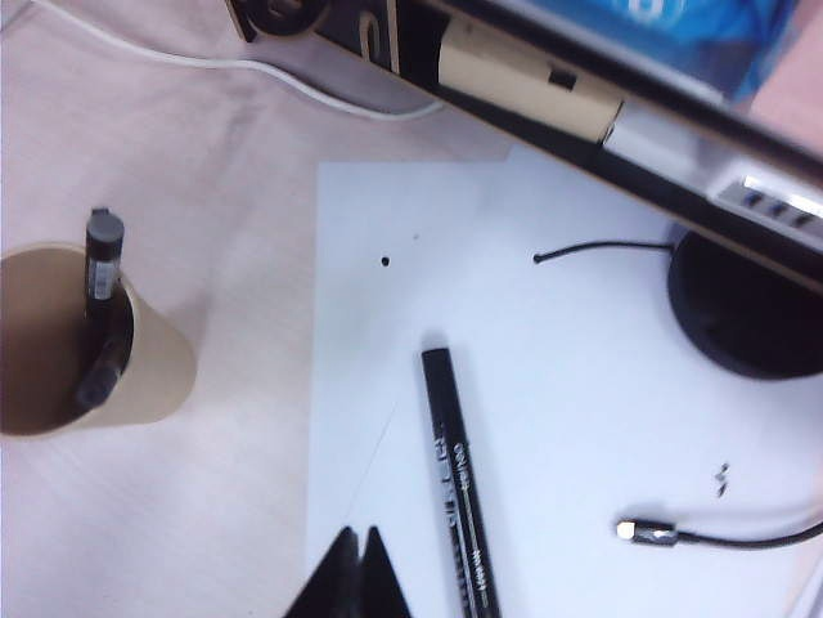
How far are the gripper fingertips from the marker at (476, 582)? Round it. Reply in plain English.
Straight-line range from the fingertips to the marker at (476, 582): 20 cm.
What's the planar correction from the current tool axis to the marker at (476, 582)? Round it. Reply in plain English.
In the gripper frame, pointing the fingers straight at the marker at (476, 582) calls for a shift of 3 cm right and 17 cm down.
